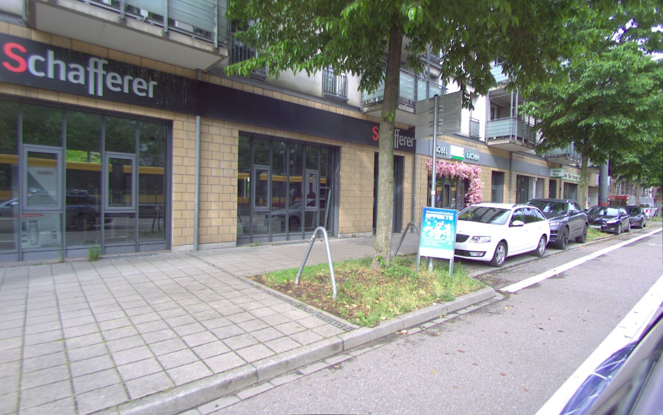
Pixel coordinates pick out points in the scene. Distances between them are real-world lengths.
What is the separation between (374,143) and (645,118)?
1106 centimetres

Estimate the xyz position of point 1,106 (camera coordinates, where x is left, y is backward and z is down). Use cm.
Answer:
(919, -969, -264)

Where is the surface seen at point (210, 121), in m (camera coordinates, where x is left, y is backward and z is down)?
(2.88, -8.45, -1.95)

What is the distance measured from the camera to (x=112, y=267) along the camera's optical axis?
621 centimetres

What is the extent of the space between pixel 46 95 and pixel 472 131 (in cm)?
1671

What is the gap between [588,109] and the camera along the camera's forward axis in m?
16.4

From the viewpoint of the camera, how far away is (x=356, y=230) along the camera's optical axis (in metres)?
11.8

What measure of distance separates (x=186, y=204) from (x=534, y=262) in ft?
29.1

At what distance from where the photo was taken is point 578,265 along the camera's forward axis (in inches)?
341

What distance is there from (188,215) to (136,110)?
247 centimetres

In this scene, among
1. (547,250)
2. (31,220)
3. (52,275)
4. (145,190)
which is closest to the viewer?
(52,275)

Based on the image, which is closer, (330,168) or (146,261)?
(146,261)

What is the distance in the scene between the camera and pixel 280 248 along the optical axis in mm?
8973

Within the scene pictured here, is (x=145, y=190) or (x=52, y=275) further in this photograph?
(x=145, y=190)

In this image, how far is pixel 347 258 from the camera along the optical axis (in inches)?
312

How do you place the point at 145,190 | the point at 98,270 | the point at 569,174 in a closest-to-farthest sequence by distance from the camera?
1. the point at 98,270
2. the point at 145,190
3. the point at 569,174

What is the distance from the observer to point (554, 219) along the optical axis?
11351 mm

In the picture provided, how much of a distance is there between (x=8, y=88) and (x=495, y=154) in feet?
63.2

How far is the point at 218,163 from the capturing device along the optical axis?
861 cm

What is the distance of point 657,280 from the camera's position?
22.5ft

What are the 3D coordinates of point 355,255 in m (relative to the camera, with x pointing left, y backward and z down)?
(-0.70, -8.38, 1.21)

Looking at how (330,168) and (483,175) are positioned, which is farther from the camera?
(483,175)

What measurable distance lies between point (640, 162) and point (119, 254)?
34481mm
